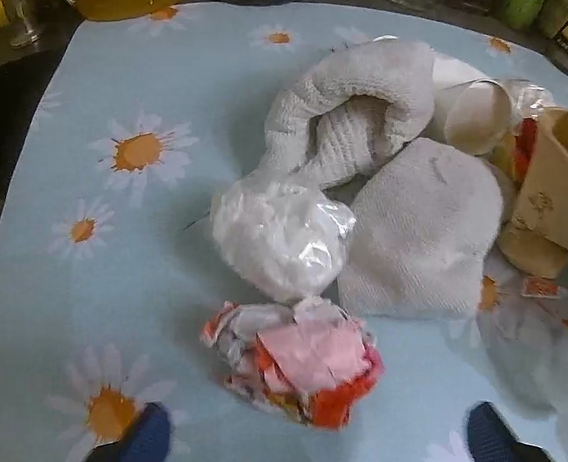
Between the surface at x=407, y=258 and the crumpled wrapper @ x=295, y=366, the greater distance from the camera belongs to the surface at x=407, y=258.
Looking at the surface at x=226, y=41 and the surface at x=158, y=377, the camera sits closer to the surface at x=158, y=377.
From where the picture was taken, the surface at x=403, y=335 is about 16.2 centimeters away.
